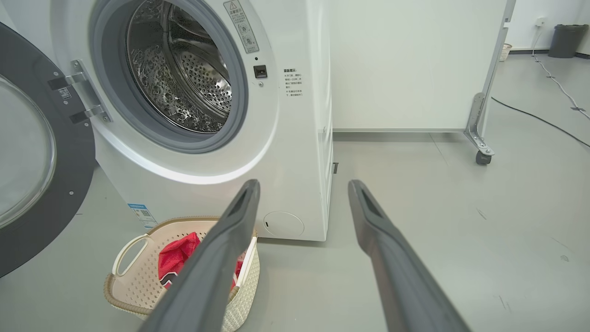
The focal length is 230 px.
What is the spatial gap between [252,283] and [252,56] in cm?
43.8

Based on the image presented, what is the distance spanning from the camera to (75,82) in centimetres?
43.3

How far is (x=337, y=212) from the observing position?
28.67 inches

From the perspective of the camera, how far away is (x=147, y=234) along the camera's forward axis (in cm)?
52.5

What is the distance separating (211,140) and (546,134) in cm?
141.5

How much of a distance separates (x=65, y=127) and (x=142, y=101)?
16.3 centimetres

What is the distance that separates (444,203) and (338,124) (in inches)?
21.05

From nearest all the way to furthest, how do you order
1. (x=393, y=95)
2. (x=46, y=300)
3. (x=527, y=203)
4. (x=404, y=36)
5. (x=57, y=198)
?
1. (x=57, y=198)
2. (x=46, y=300)
3. (x=527, y=203)
4. (x=404, y=36)
5. (x=393, y=95)

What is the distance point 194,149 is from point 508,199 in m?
0.927

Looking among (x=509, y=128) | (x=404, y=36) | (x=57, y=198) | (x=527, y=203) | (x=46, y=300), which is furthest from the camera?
(x=509, y=128)

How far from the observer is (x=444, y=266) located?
539 mm

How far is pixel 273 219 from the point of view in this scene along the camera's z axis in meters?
0.573

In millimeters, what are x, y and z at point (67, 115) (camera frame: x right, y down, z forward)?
(-441, -127, 423)

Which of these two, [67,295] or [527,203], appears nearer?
[67,295]

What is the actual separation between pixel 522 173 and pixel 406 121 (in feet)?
1.467

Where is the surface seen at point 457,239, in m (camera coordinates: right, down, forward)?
(0.439, 0.159, 0.598)

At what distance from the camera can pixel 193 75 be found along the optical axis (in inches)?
31.12

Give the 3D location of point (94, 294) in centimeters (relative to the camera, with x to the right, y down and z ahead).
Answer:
(-52.7, 30.2, 56.8)

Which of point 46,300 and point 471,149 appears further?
point 471,149

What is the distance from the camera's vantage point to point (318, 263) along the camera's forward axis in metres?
0.583

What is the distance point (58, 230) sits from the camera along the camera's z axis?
1.363ft

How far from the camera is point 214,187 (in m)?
0.535

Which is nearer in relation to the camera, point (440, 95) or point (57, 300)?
point (57, 300)
